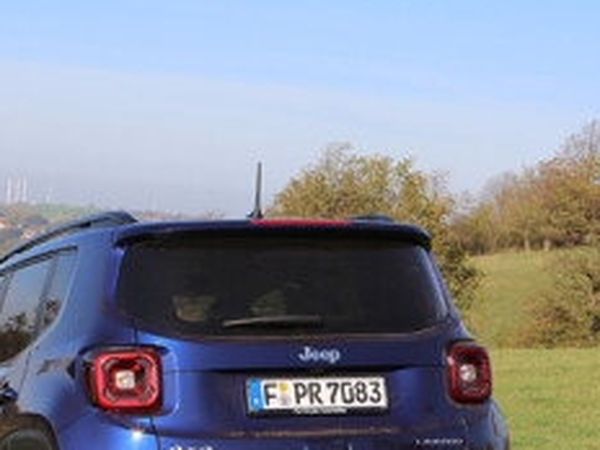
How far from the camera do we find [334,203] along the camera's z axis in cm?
7293

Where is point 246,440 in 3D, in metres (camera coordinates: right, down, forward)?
(-0.20, 0.81, 5.04)

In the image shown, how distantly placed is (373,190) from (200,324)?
229 ft

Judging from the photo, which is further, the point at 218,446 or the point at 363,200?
the point at 363,200

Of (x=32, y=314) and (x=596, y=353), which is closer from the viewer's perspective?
(x=32, y=314)

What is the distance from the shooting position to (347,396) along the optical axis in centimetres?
526

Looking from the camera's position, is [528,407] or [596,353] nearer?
[528,407]

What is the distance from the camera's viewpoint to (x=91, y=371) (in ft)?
16.8

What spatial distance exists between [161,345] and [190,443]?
390 millimetres

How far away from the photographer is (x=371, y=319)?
5.50 m

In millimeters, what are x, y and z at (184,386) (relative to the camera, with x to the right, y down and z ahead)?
(-428, 602, 5036)

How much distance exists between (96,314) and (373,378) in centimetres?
111

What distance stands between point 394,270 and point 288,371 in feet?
2.49

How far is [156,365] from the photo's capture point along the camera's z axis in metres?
5.05

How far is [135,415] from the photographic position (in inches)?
197

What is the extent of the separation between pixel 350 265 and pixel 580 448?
1539 centimetres

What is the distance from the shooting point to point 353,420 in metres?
5.25

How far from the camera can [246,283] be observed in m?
5.37

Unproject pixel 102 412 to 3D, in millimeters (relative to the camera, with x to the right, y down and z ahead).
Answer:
(-744, 705, 5058)

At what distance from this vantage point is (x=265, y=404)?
5.13 m

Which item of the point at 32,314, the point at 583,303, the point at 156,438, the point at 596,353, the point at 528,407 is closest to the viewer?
the point at 156,438

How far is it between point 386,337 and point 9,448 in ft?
5.47

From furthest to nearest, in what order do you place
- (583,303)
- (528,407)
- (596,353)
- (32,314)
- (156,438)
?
(583,303) > (596,353) > (528,407) > (32,314) > (156,438)
